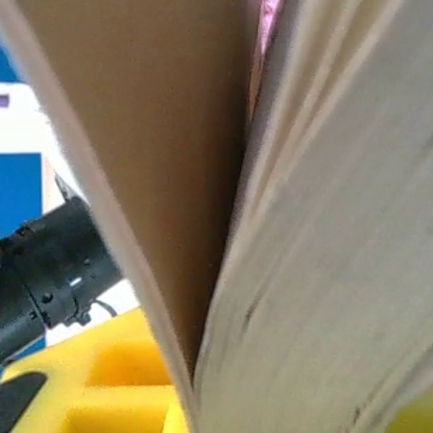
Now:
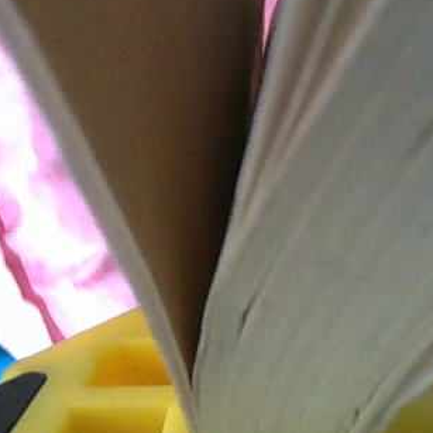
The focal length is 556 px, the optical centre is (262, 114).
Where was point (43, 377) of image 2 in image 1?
on the gripper
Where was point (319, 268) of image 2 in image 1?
moved
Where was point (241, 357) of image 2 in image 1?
moved
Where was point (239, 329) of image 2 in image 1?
moved
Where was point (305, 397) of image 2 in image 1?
moved
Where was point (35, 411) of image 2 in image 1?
on the gripper
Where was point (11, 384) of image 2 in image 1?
on the gripper
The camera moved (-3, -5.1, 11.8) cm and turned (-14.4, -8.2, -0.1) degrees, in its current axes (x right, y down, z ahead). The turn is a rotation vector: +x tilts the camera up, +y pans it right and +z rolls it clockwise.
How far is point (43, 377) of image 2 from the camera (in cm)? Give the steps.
Match in image 1: it moves with the camera, so can't triangulate
Depth ≈ 6.3 cm
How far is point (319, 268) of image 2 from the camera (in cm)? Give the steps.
Match in image 1: it moved, so can't triangulate
Depth ≈ 5.2 cm
